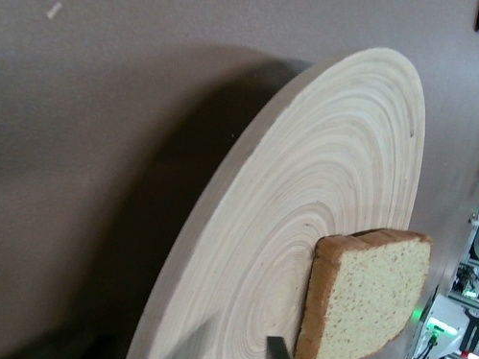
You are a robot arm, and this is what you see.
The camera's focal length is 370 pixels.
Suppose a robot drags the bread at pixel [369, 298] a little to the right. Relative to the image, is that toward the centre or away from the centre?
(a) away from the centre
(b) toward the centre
(a) away from the centre
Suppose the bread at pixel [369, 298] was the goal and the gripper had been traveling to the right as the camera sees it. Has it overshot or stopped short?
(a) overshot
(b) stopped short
(b) stopped short
